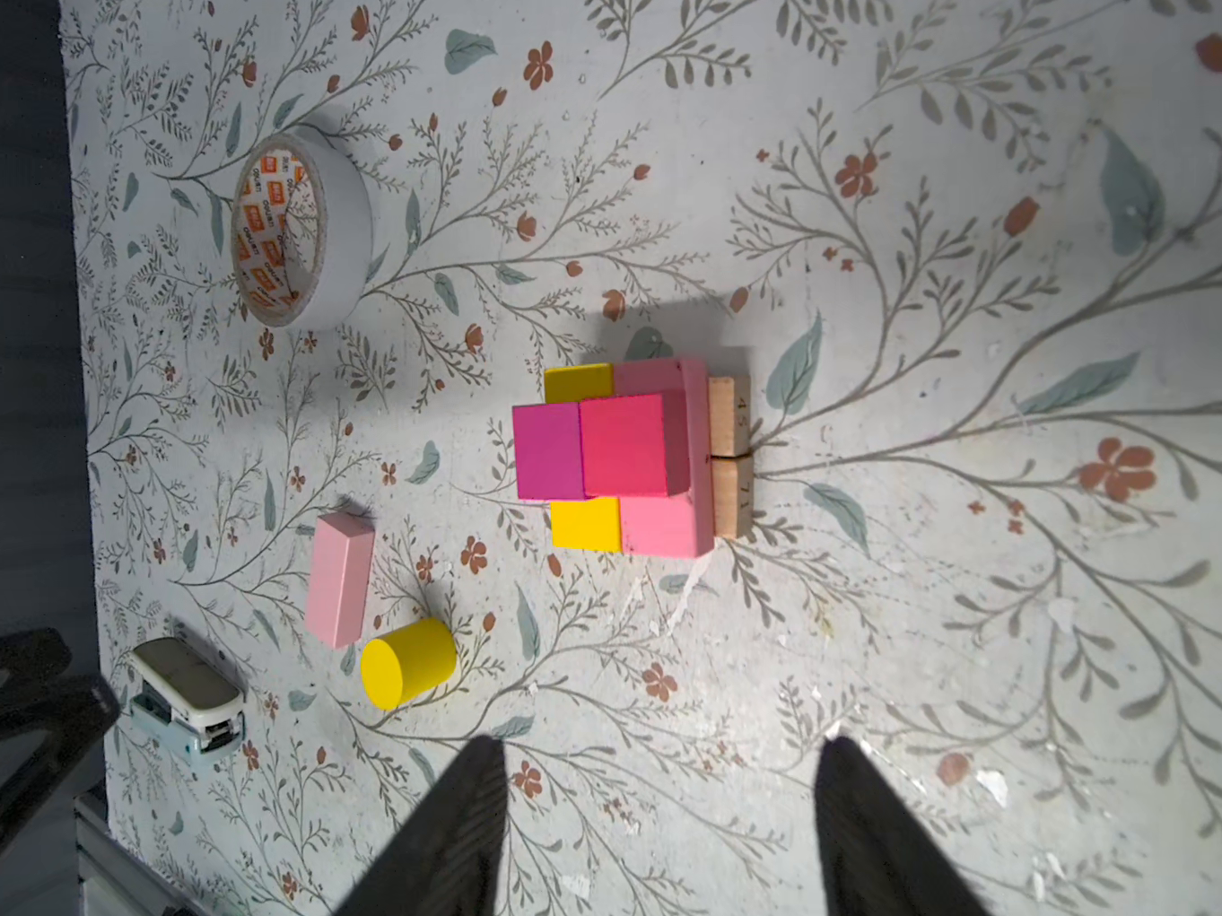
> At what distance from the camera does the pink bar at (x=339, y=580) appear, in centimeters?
Estimated at 30.9cm.
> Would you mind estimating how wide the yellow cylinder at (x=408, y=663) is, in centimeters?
Roughly 2.9cm.
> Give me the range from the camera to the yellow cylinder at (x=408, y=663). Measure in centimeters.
Approximately 26.9cm.
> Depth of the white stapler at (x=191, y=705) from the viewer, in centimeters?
Maybe 37.2cm.
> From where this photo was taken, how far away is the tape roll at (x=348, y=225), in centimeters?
The tape roll at (x=348, y=225) sits about 29.6cm away.
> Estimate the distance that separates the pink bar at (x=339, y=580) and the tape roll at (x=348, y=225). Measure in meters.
Straight line: 0.167m.
